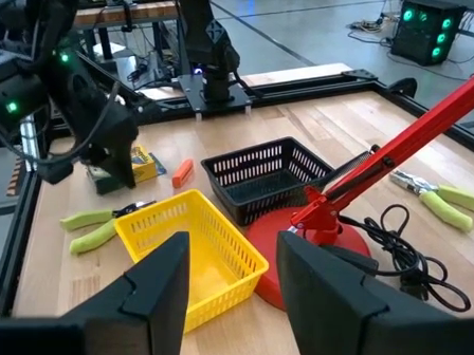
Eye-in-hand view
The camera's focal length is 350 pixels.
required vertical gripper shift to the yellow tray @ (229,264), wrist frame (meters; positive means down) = 0.17
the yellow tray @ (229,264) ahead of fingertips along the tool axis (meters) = 0.25
